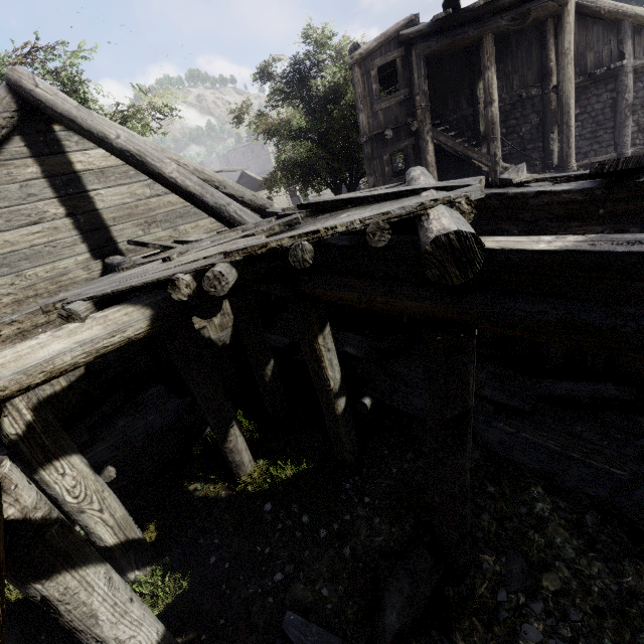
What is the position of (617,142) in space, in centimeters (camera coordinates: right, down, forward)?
(1152, -700, 1255)

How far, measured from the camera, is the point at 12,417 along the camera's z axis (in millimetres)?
4105

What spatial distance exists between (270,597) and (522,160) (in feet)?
55.3

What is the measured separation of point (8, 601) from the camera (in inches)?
259

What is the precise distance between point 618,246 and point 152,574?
828cm

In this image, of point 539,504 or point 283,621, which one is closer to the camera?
point 283,621

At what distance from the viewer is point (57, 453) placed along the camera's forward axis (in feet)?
15.0

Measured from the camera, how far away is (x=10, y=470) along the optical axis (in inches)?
110

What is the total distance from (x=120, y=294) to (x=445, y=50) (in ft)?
43.6

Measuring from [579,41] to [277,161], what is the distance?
13.5 m

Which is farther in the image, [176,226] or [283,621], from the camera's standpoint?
[176,226]

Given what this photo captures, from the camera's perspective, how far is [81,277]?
647 centimetres

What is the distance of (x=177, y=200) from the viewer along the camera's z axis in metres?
7.51

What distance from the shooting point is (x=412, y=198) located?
141 inches

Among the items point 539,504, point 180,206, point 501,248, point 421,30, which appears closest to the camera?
point 501,248

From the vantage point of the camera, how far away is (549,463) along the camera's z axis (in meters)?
4.07

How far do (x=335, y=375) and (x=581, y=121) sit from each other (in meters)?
15.0

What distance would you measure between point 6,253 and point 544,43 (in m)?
17.7

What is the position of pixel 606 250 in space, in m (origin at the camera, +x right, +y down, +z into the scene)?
(1.89, -0.48, 2.14)

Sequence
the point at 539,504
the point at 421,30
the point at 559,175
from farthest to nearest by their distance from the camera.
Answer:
the point at 421,30, the point at 539,504, the point at 559,175

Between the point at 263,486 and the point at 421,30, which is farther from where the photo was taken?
the point at 421,30

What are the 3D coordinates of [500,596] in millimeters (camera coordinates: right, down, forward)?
(2955, 4537, 5328)

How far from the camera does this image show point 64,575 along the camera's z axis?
3.07 meters
